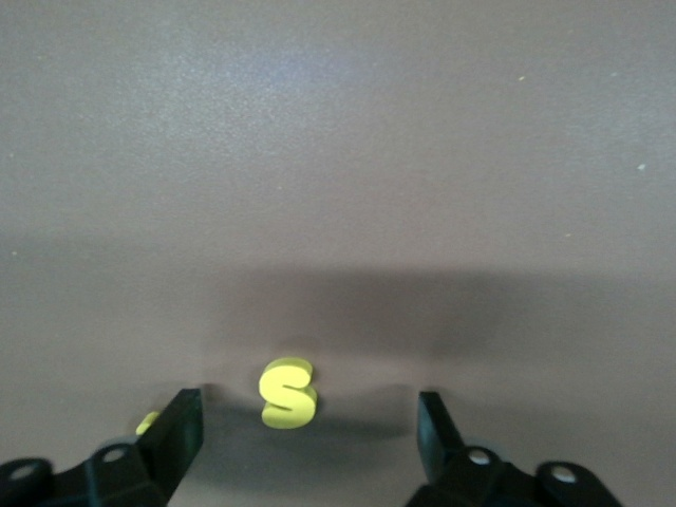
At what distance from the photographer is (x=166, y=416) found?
0.129 m

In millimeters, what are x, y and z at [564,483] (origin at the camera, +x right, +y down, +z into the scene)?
(53, 54, 95)

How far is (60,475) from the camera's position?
4.21 inches

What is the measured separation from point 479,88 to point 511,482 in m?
0.122

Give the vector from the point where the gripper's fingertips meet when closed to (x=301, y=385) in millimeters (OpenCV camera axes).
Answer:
(-3, -13, -18)

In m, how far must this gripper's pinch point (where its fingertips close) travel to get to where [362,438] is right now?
0.023

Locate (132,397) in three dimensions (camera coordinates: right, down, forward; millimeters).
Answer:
(-80, 55, 156)

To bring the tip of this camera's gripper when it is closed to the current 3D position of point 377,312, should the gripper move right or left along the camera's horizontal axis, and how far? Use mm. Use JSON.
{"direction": "right", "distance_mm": 24}

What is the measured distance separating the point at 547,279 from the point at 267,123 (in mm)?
116

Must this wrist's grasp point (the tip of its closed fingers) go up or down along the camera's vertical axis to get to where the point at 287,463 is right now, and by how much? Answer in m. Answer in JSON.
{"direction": "down", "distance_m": 0.022}

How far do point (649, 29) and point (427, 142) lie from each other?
3.28 inches

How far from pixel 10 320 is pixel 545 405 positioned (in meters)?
0.206

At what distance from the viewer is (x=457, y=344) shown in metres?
0.153

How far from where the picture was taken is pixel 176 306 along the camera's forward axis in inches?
5.95

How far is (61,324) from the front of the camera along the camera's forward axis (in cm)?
15.2

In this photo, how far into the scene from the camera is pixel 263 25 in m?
0.138

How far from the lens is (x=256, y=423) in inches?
6.20

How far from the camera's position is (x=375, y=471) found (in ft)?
0.526

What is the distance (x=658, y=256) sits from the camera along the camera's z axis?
0.487 ft

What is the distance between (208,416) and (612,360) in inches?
6.14

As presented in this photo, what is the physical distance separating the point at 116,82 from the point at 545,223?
0.159 meters

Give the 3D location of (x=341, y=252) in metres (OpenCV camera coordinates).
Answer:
(0.000, -0.001, 0.149)
